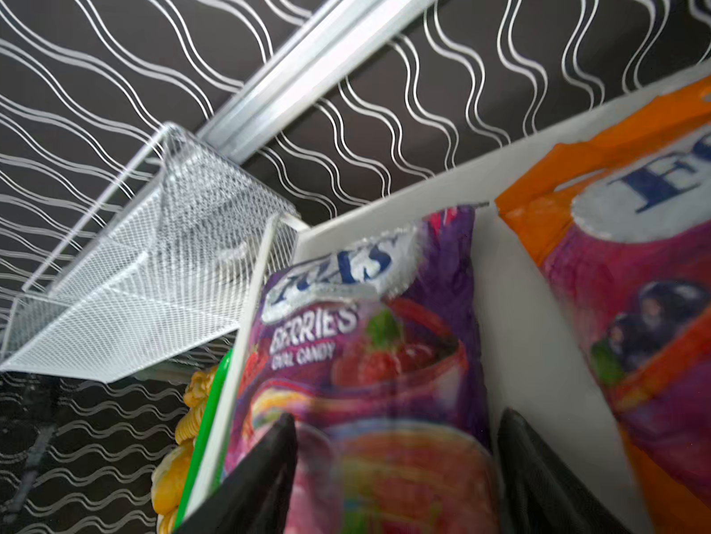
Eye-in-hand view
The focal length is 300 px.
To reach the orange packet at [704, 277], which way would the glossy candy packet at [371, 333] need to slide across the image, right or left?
right

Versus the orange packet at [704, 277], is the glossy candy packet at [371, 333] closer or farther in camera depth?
farther

